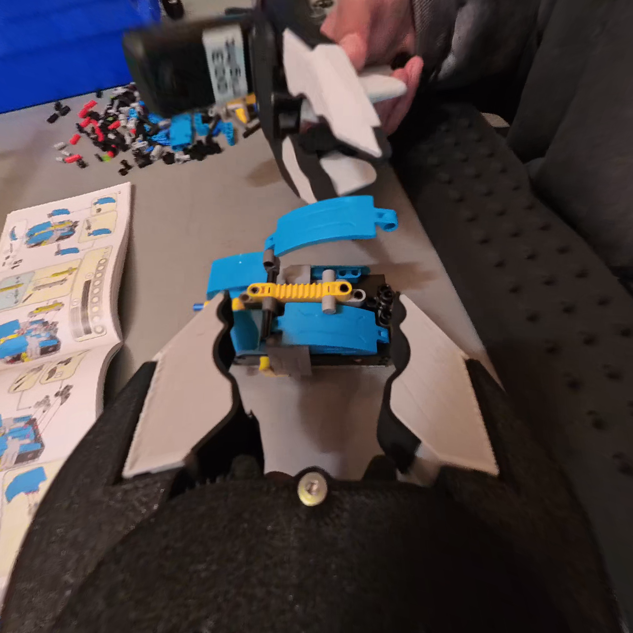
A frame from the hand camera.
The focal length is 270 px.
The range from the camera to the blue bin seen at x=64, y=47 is thirteen inches.
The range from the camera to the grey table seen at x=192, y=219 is ten inches.
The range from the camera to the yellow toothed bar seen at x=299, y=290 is five inches.
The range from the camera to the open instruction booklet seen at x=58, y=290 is eight inches.
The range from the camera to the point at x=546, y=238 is eight inches.
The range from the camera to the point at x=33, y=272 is nine inches.
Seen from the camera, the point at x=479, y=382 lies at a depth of three inches.
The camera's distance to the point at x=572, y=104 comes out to seven inches.
